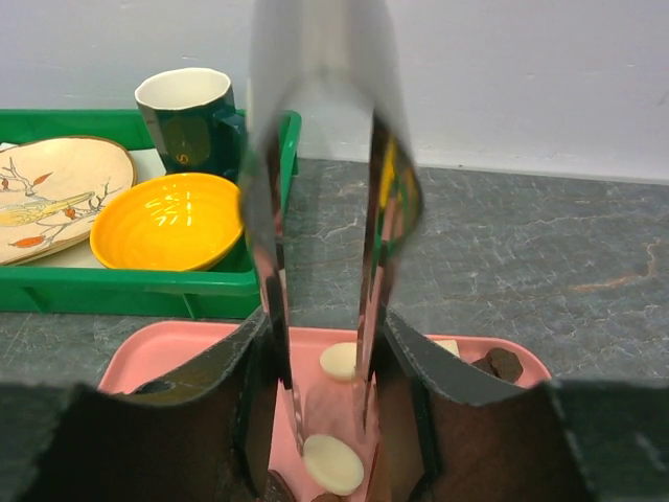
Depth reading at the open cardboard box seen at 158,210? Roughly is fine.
I don't see an open cardboard box.

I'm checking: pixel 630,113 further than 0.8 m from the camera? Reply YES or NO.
NO

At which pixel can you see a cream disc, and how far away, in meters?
331,463, 0.24 m

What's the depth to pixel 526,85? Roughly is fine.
approximately 0.43 m

